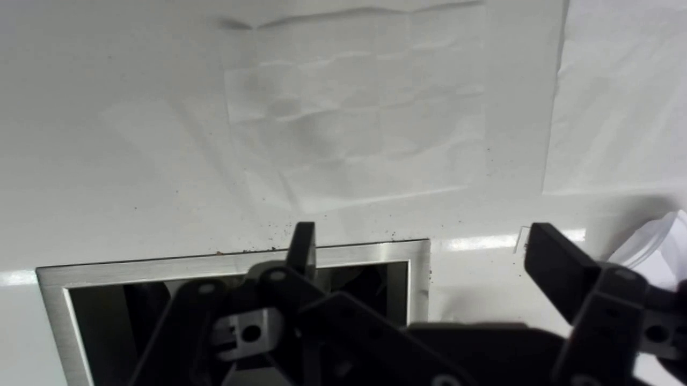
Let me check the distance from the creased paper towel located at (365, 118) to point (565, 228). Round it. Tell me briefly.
Just about 19 centimeters.
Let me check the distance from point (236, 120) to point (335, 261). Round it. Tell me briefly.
Just about 13 centimeters.
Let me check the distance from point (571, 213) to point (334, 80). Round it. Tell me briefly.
Just about 21 centimeters.
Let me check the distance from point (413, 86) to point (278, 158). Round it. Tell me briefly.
Just about 11 centimeters.
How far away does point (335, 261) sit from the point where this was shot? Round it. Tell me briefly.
31 centimeters.
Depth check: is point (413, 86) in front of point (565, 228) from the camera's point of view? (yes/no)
Yes
